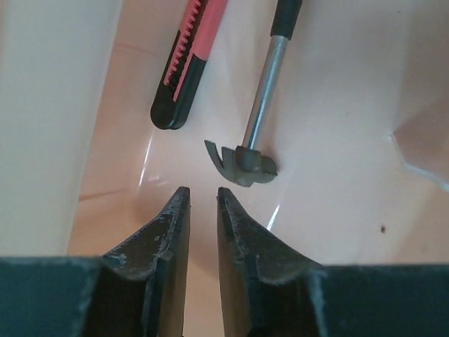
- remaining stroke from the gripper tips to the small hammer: 3.6 centimeters.
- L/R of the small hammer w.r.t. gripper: Right.
